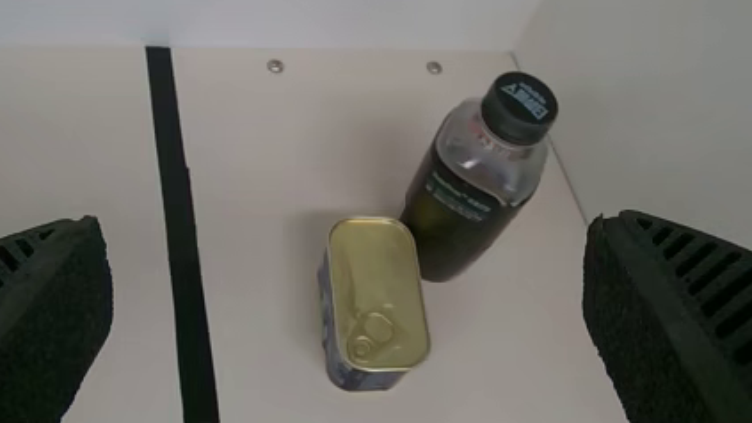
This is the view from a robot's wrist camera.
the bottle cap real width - 3.8 cm.
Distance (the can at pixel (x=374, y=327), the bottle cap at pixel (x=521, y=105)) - 15.3 cm.
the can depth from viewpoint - 40.9 cm.
